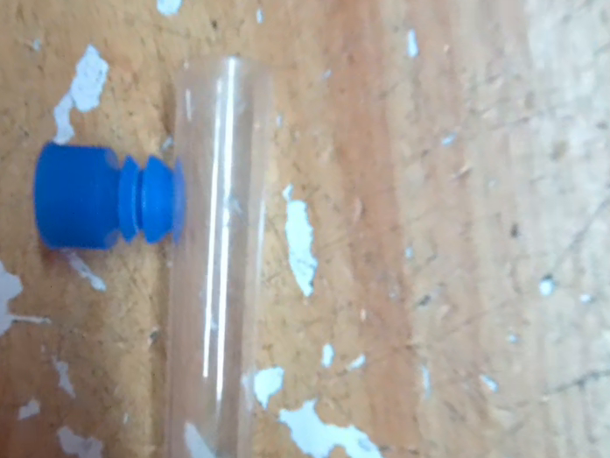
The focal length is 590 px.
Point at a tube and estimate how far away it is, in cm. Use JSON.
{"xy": [222, 103], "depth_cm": 9.8}
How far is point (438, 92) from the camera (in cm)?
9.4
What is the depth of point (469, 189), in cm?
9.4
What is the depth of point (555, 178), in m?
0.092
